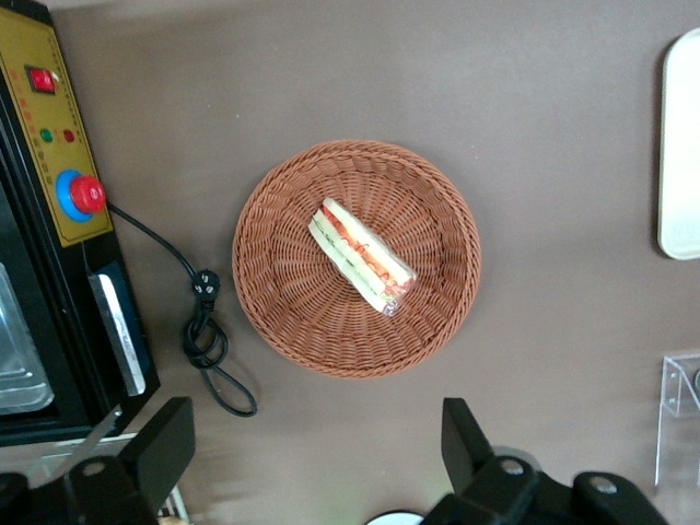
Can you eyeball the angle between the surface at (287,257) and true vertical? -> About 86 degrees.
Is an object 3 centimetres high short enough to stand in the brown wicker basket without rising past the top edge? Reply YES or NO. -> YES.
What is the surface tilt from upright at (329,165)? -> About 29 degrees.
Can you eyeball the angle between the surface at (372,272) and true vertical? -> About 51 degrees.
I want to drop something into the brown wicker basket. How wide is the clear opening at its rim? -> About 28 centimetres.
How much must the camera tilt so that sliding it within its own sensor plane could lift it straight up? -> About 74 degrees.
